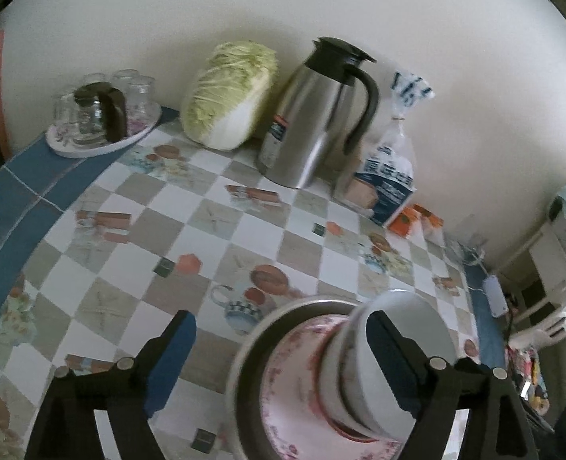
From this vantage point, how far off is the spot at pixel (x=297, y=114), in mm? Tell me briefly.
Estimated at 362 mm.
Which lies at the greater depth: the spot at pixel (x=182, y=320) or the spot at pixel (x=346, y=395)? Tell me briefly.
Looks like the spot at pixel (x=346, y=395).
What distance separates the spot at pixel (x=409, y=424) from the camera, in mm? Tell me briefly.
Approximately 97 mm.
Looking at this photo, is the spot at pixel (x=184, y=58) farther from the camera than the spot at pixel (x=447, y=218)? (Y/N)
N
depth of the spot at pixel (x=261, y=176)
Report lengths in mm. Tell me briefly.
Around 446 mm.
